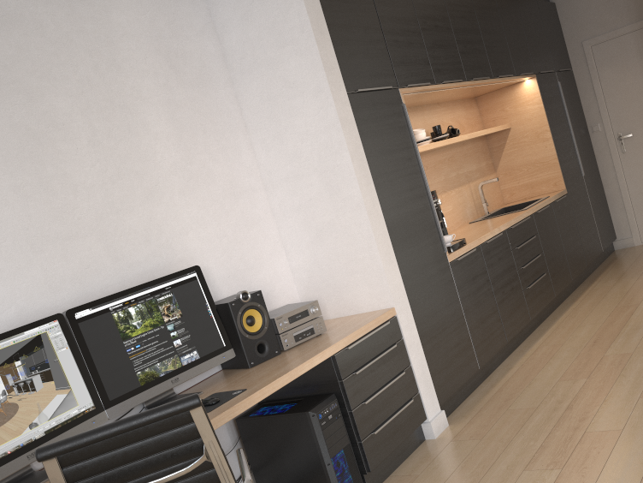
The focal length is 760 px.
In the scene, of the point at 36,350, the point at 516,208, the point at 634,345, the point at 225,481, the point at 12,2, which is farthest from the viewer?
the point at 516,208

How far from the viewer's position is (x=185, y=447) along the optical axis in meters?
2.22

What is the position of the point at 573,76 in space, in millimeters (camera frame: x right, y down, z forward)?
(2544, -1663, 7610)

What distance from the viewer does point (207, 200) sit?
3.91 m

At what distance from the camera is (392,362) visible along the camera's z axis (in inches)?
153

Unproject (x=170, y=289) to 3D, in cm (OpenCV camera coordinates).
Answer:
(-67, 22, 340)

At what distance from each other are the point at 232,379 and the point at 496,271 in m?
2.38

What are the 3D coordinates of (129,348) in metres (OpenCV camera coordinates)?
(-0.79, 0.44, 3.16)

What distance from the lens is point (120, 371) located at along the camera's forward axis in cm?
310

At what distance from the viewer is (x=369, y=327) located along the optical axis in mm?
3775

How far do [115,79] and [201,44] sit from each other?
2.24 ft

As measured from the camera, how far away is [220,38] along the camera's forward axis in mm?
4245

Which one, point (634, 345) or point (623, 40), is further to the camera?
point (623, 40)

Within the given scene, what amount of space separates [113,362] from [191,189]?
42.2 inches

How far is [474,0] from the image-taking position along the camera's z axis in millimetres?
5817

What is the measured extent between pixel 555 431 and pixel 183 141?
2.33 metres

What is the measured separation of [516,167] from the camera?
6.92m

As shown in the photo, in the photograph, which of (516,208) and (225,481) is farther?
(516,208)

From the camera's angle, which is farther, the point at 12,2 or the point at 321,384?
the point at 321,384

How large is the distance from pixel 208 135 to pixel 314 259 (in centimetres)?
88

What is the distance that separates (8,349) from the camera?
276 cm

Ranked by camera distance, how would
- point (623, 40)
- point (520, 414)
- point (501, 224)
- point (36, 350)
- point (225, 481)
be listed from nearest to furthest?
point (225, 481)
point (36, 350)
point (520, 414)
point (501, 224)
point (623, 40)

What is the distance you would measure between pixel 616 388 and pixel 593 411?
0.99 ft
